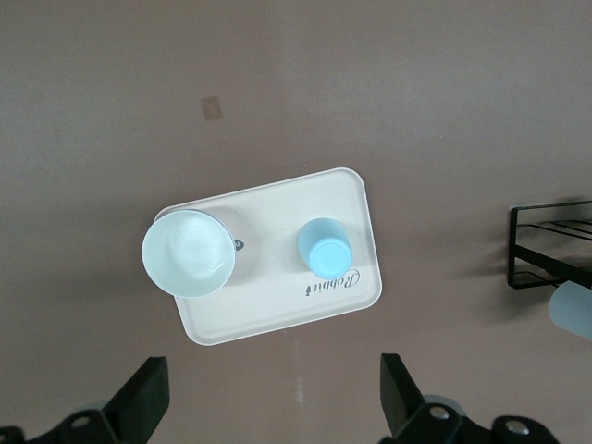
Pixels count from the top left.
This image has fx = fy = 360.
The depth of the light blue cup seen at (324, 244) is 0.443 meters.
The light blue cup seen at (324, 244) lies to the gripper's right.
